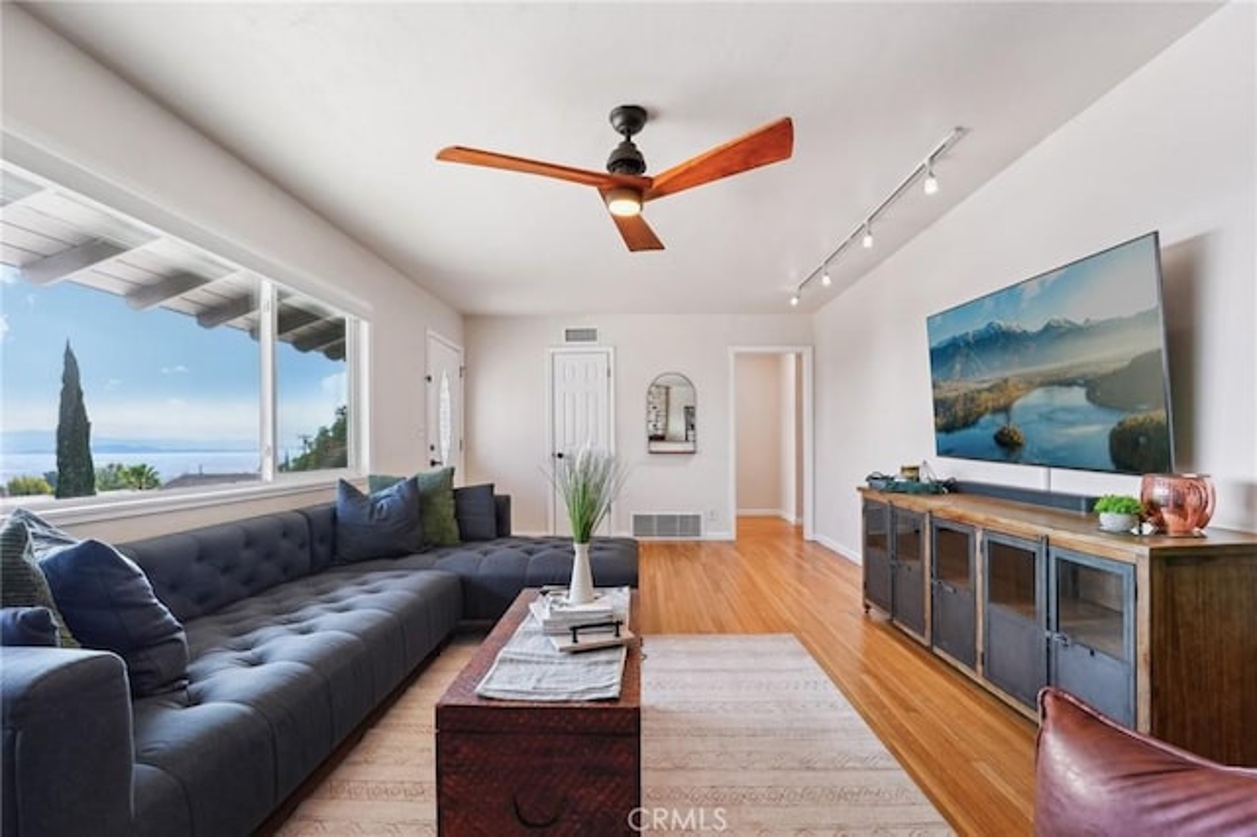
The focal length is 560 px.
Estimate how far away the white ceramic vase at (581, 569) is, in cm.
197.2
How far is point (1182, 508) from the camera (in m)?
1.76
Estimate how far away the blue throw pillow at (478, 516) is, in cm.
370.7
